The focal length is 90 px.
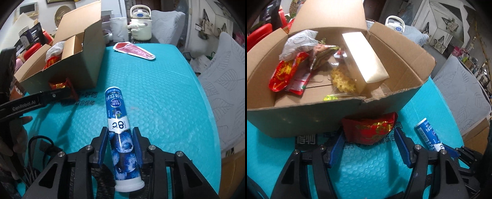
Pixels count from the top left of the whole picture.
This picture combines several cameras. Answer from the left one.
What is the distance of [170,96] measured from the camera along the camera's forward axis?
0.495 feet

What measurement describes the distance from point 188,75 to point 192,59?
144.3 cm

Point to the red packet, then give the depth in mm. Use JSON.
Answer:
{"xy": [61, 86], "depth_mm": 149}

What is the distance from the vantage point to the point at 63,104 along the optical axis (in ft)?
0.588

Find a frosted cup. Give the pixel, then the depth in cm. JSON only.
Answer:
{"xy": [119, 29], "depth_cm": 31.9}

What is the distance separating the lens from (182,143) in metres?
0.103

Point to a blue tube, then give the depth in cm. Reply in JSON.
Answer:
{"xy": [119, 122], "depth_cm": 10.9}

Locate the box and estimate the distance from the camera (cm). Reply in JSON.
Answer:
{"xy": [73, 66], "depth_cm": 14.0}

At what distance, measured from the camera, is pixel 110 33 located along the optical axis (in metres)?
0.366

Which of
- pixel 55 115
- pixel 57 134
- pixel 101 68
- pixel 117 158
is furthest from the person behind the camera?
pixel 101 68

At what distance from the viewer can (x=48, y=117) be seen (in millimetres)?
164

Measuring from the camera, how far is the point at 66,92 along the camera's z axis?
0.141m

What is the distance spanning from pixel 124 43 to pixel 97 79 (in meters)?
0.190

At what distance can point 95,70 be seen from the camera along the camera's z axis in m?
0.195

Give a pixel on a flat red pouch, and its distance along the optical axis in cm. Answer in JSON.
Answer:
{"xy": [134, 50], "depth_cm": 25.0}

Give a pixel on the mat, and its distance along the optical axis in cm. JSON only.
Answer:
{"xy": [168, 107], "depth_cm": 14.1}

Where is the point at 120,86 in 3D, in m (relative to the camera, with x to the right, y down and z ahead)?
(0.000, -0.035, 0.185)

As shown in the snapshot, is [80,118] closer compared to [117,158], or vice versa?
[117,158]

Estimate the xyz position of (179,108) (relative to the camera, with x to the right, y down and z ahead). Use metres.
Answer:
(0.097, 0.007, 0.134)

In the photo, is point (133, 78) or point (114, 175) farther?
point (133, 78)

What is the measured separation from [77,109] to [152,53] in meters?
0.250

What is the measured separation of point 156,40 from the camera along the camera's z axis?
0.372m

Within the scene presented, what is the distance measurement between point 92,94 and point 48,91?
90 millimetres
